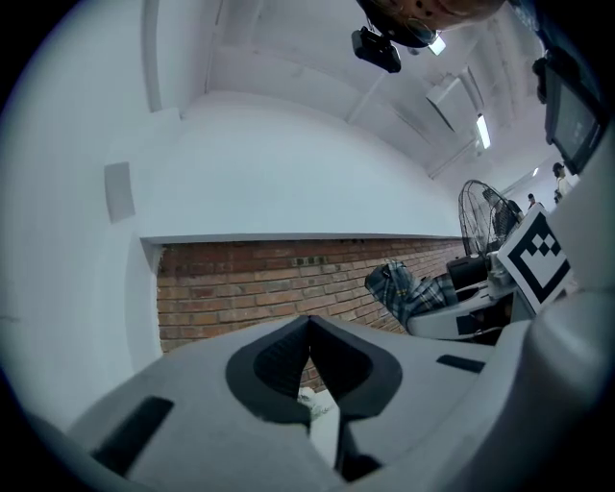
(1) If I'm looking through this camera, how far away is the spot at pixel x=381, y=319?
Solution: 86.0 cm.
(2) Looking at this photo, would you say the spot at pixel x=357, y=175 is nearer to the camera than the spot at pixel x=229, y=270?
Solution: No.
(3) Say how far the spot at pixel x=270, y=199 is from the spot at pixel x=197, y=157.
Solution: 49.6 cm.
